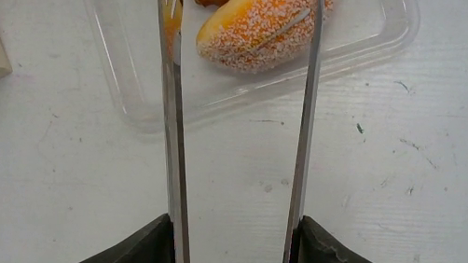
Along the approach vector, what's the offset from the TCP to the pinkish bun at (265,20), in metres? approximately 0.148 m
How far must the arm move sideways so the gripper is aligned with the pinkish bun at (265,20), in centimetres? right by 1.4 cm
